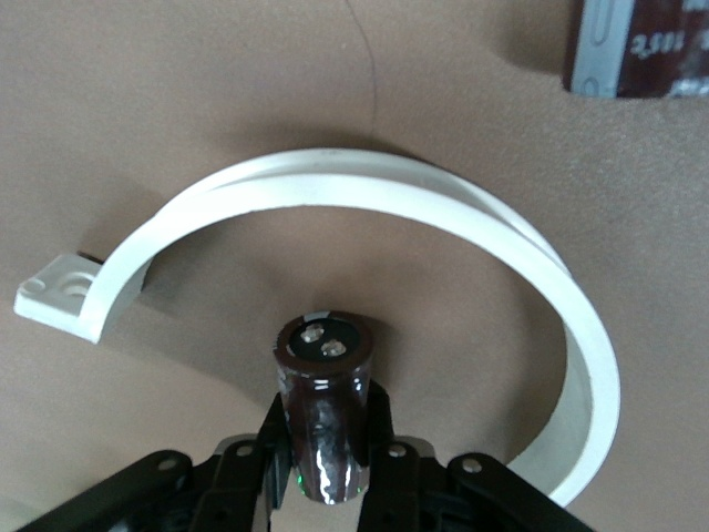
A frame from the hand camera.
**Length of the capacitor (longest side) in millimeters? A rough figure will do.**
64 mm

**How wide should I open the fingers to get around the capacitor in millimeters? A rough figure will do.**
26 mm

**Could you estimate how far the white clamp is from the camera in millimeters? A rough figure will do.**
93 mm

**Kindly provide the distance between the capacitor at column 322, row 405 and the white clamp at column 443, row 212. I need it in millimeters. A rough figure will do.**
65 mm

